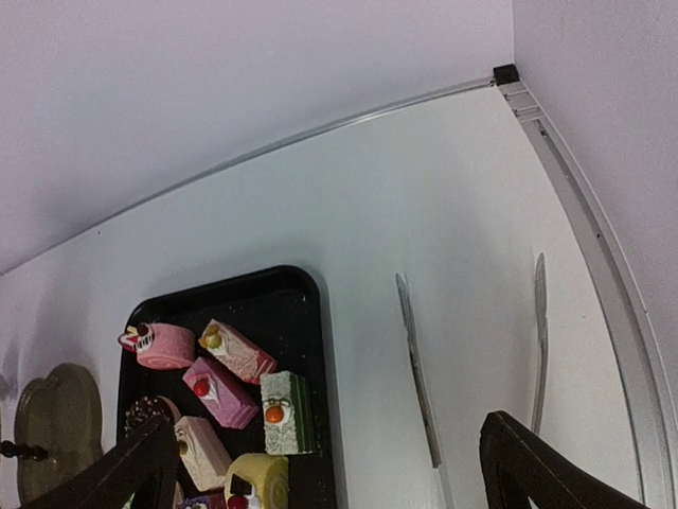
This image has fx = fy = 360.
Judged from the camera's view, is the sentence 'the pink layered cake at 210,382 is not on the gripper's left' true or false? false
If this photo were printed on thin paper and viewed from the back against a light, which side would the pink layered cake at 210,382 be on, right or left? right
